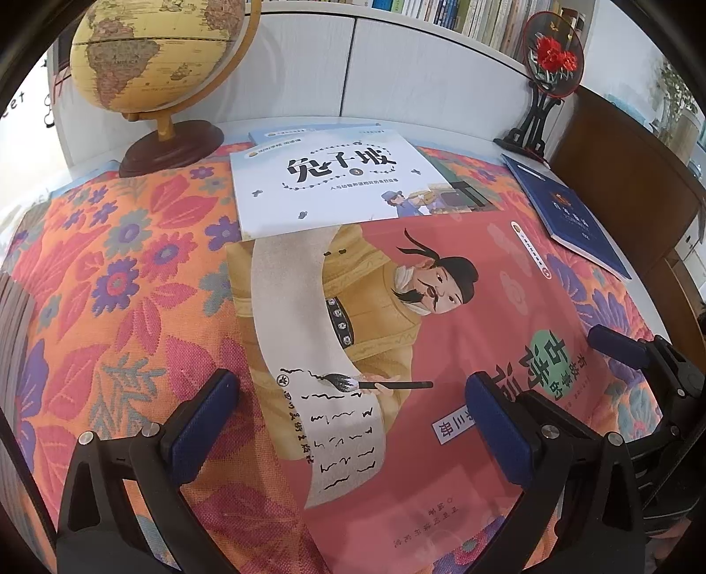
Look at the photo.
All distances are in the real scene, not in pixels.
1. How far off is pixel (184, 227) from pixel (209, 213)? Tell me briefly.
About 2.1cm, straight-line.
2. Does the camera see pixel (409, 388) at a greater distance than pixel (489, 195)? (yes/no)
no
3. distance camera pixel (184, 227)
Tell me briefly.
Depth: 15.7cm.
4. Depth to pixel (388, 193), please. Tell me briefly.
Estimated at 17.9cm.
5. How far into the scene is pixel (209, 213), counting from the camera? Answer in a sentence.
It's 16.7cm away.
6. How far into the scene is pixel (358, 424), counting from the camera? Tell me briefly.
Estimated at 9.7cm.
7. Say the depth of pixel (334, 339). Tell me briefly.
Depth: 11.3cm.
